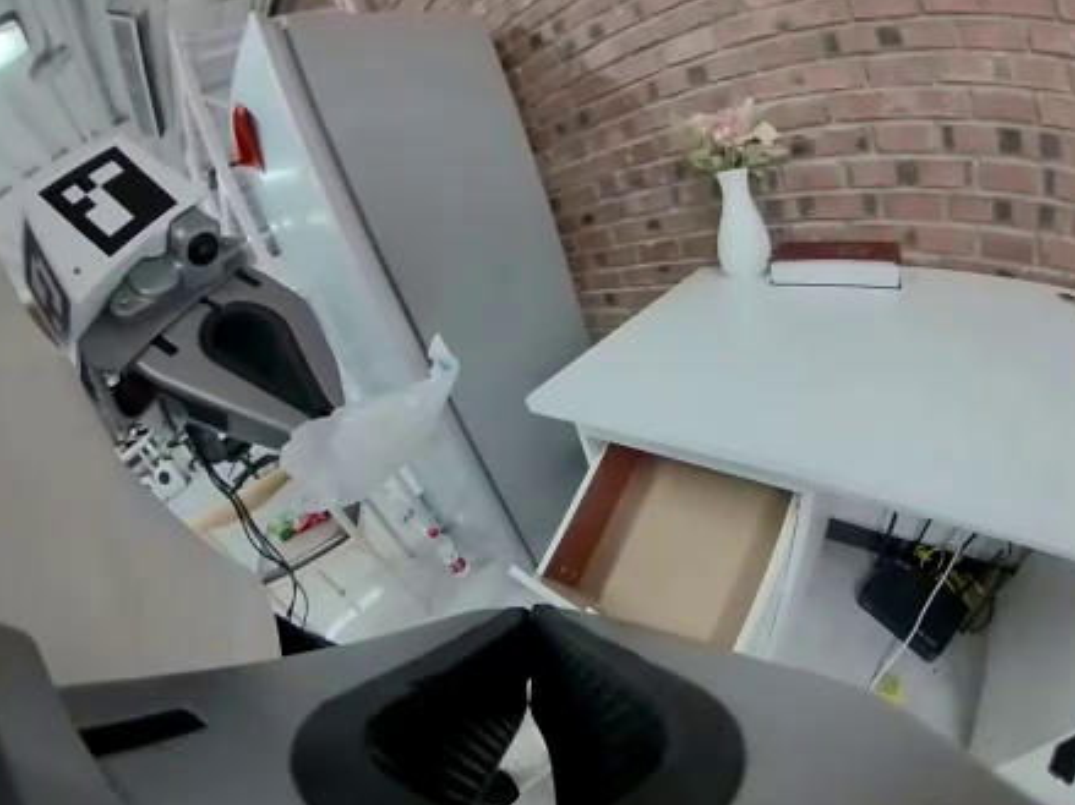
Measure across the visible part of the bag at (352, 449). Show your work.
Real size ≈ 9.9 cm
Opposite edges: (290, 491), (453, 383)
Size in the image = √((453 - 290)² + (491 - 383)²) = 196 px
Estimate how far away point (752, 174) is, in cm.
64.5
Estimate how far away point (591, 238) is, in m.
1.051
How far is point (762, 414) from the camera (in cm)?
35.8
